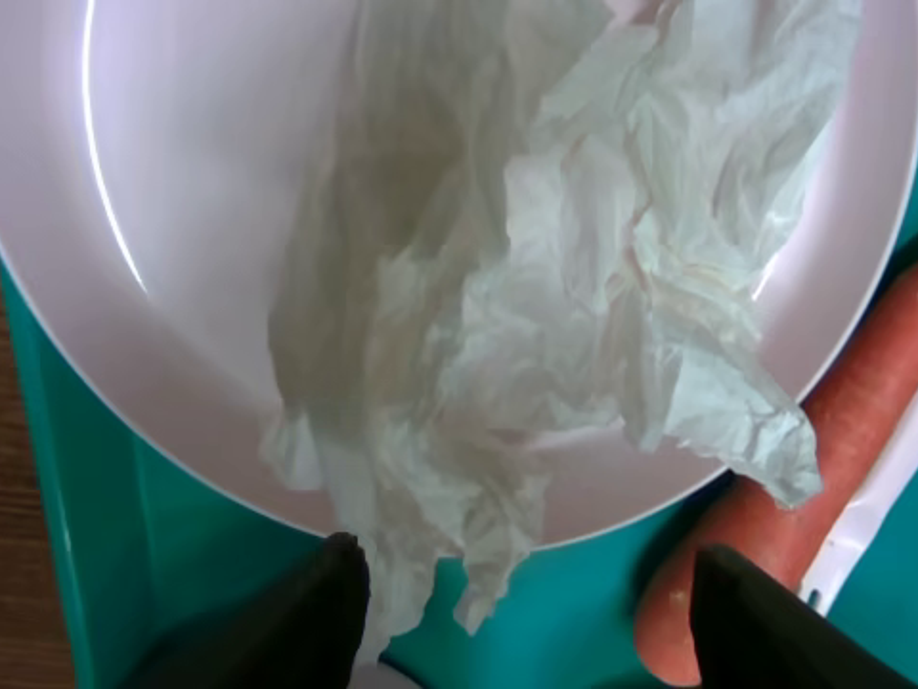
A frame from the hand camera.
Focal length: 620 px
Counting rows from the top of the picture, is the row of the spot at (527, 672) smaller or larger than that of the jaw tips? larger
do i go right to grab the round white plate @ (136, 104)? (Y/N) N
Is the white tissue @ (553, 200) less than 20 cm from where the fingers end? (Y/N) Y
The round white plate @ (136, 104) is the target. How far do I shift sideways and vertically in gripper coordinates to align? 8.4 cm left / 6.1 cm up
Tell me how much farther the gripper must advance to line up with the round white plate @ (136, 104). 7.0 cm
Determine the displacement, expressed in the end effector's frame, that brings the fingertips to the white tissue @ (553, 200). 0.5 cm right / 4.2 cm up / 6.2 cm forward
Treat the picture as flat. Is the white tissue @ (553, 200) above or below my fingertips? above
